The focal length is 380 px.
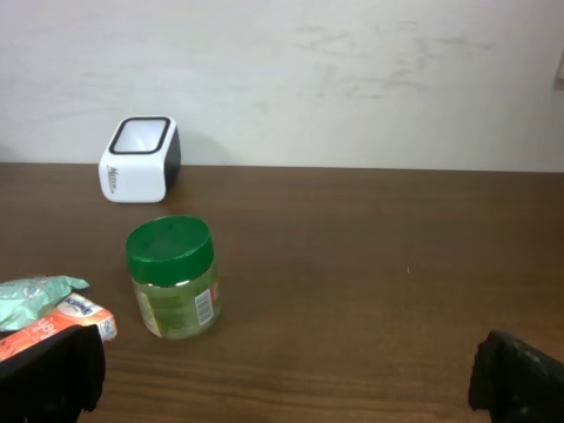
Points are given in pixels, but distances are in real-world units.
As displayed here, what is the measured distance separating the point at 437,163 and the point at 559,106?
18.2cm

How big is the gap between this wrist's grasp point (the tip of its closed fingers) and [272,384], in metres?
0.206

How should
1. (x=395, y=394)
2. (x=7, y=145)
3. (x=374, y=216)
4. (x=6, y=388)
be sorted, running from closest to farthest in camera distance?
(x=6, y=388)
(x=395, y=394)
(x=374, y=216)
(x=7, y=145)

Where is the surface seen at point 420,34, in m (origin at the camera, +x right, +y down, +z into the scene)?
(0.188, -0.241, 0.516)

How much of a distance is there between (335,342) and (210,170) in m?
0.391

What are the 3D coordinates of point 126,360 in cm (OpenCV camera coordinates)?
(-12.3, 11.7, 30.0)

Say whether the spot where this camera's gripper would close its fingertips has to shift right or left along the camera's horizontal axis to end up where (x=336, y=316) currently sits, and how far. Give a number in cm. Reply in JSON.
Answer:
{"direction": "right", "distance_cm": 4.8}

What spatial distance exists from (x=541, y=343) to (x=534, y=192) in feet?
1.011

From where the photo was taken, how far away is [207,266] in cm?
29.6

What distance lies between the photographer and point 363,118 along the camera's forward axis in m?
0.580

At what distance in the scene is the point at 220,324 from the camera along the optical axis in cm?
33.1

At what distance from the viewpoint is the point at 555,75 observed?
52.4 cm

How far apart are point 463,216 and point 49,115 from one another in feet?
2.144

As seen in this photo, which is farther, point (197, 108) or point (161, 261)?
point (197, 108)

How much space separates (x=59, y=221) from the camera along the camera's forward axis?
49.0cm

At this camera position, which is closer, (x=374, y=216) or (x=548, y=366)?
(x=548, y=366)

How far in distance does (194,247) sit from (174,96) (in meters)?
0.382

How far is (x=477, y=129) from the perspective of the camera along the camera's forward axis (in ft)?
1.877

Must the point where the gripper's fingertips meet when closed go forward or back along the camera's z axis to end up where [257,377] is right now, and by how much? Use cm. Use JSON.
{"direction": "forward", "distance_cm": 18.9}

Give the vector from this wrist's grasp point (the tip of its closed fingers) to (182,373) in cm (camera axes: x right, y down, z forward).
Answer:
(-7.5, 8.8, 19.3)

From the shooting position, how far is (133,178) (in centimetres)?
50.8

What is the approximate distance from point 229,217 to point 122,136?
20.2 cm

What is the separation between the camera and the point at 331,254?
418 mm

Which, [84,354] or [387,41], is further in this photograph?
[387,41]

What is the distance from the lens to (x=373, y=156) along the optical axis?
61.1 centimetres

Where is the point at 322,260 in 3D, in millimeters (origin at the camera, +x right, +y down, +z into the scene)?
(43, 52, 410)

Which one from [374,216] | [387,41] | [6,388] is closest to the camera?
[6,388]
